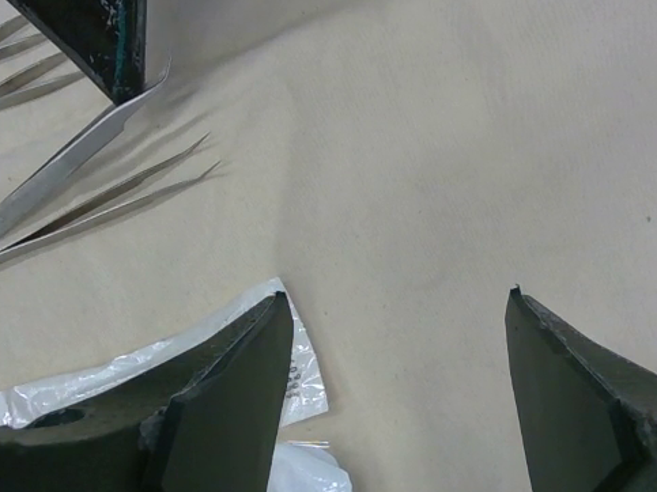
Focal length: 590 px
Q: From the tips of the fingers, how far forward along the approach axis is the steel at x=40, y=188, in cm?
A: 9.4
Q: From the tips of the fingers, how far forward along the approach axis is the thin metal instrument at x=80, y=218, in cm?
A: 8.4
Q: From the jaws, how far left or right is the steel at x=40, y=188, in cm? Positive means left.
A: +15.5
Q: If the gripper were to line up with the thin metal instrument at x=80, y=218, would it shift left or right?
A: left
